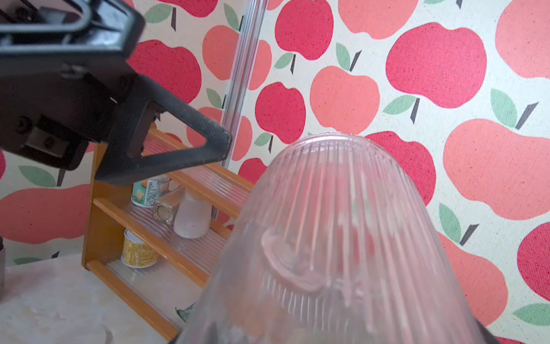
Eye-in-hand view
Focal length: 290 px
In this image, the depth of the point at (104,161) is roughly 18.1 cm.
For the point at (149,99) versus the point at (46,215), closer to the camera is the point at (149,99).
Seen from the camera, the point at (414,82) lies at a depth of 53.1 cm.
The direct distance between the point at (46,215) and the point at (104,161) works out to 67.4 cm.
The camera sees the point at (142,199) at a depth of 66.0 cm.
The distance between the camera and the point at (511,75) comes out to 41.6 cm.
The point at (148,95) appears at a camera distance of 17.9 cm.
